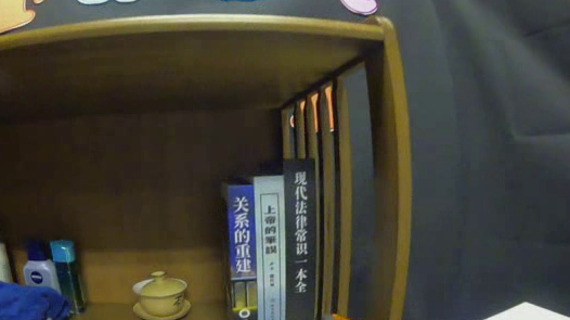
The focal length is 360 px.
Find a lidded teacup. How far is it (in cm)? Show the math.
Pixel: (162, 295)
Edges: (134, 297), (188, 297)
Size in pixels = 188 - 134 = 54 px
Actual size ≈ 8.1 cm
Distance = focal length · actual size / size in pixels = 360 · 8.1 / 54 = 54.0 cm
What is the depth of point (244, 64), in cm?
32.2
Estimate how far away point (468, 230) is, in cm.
82.5
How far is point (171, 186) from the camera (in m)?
0.590
